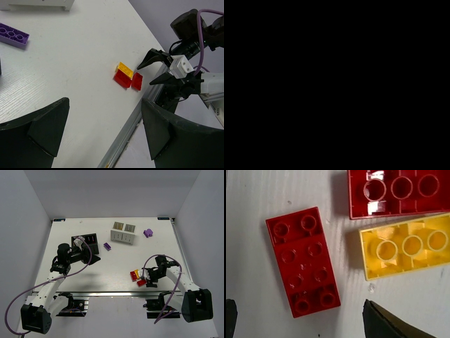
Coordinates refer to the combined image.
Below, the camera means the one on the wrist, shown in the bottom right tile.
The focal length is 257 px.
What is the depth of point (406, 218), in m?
0.17
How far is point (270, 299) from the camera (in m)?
0.18
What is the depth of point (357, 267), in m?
0.18
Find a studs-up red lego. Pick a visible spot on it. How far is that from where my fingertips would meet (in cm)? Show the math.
Where the fingertips would meet: at (298, 305), depth ≈ 14.9 cm
Studs-up red lego: at (302, 261), depth ≈ 15.6 cm
Forward = object depth - fingertip depth = 15.6 - 14.9 = 0.7 cm
Right of the fingertips ≈ 0.2 cm
Down from the fingertips ≈ -2.6 cm
Total distance = √(forward² + right² + down²) = √(0.7² + 0.2² + (-2.6)²) = 2.7 cm
